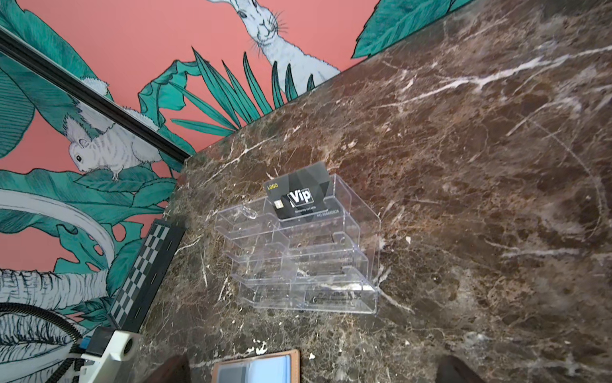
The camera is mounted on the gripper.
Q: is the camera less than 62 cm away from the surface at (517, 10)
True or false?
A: true
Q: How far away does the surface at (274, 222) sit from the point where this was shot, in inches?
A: approx. 12.6 in
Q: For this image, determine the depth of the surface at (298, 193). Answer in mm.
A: approx. 286 mm
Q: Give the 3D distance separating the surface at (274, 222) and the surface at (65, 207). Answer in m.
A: approx. 0.667 m
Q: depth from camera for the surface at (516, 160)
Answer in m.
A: approx. 0.255 m
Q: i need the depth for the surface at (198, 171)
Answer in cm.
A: approx. 77.1 cm
